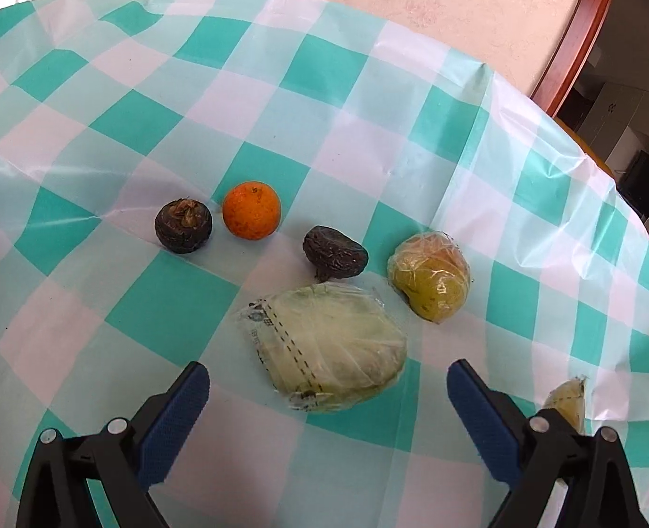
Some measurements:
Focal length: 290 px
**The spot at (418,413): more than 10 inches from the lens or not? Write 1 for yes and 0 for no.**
0

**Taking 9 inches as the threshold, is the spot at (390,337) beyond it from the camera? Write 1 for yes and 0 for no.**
0

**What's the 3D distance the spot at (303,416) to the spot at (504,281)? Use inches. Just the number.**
7.9

